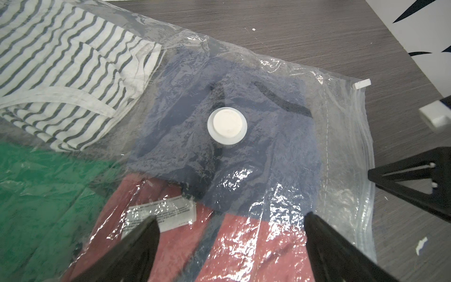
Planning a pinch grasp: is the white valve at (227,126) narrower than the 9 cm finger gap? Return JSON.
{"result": true}
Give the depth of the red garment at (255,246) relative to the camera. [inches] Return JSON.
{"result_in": 7.2}
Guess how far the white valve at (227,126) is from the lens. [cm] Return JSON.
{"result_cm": 20.8}
